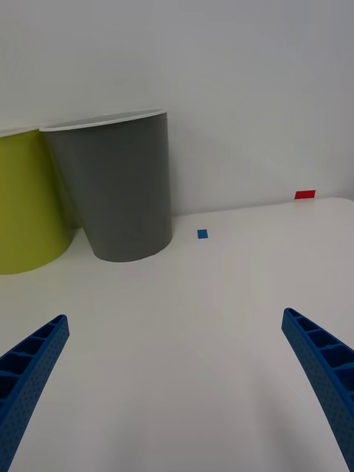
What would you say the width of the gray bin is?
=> 7 inches
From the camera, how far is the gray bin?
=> 17 inches
